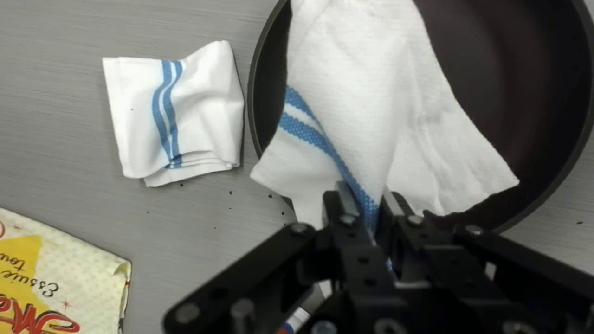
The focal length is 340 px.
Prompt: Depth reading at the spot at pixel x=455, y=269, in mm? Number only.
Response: 95

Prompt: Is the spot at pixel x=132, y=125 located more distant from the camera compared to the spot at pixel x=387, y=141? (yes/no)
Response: Yes.

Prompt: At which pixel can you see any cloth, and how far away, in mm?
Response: x=352, y=69, 138mm

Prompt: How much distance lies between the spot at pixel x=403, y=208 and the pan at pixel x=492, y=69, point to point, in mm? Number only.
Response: 289

